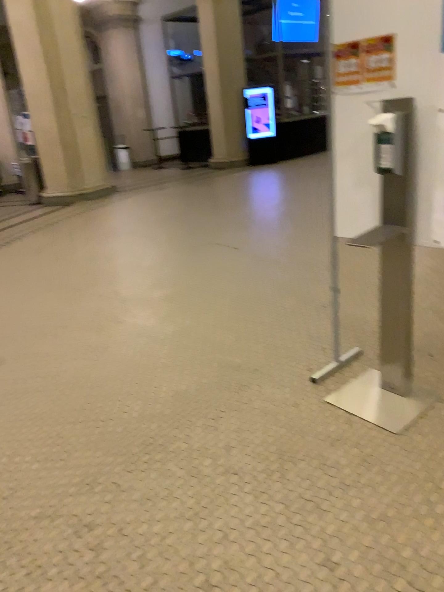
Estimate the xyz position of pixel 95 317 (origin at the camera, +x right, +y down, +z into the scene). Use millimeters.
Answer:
(-962, 208, 3742)

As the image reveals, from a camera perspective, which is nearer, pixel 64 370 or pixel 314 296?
pixel 64 370

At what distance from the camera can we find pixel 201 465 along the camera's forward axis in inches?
80.6

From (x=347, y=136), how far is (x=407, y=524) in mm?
1566

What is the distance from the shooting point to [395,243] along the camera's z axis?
83.0 inches

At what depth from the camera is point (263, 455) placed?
206 centimetres

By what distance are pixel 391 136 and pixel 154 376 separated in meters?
1.74

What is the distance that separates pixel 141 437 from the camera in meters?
2.27

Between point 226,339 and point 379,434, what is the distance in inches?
49.3

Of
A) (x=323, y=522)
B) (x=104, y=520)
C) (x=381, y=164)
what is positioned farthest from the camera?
(x=381, y=164)

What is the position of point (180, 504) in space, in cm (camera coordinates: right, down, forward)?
(-15, 81, 185)

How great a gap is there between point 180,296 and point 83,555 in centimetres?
244

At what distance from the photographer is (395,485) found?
1.82 m

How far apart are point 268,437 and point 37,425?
45.9 inches

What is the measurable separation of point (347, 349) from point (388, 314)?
708 millimetres

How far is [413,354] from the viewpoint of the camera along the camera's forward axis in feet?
9.00

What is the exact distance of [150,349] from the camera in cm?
312

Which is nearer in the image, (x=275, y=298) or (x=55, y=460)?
(x=55, y=460)

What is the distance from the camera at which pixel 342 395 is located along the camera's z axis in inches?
94.5

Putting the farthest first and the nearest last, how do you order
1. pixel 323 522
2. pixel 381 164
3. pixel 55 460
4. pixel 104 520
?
pixel 55 460
pixel 381 164
pixel 104 520
pixel 323 522

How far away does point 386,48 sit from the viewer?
6.44ft

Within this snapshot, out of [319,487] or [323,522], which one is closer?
[323,522]

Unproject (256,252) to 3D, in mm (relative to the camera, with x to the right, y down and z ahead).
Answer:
(352, -369, 4840)
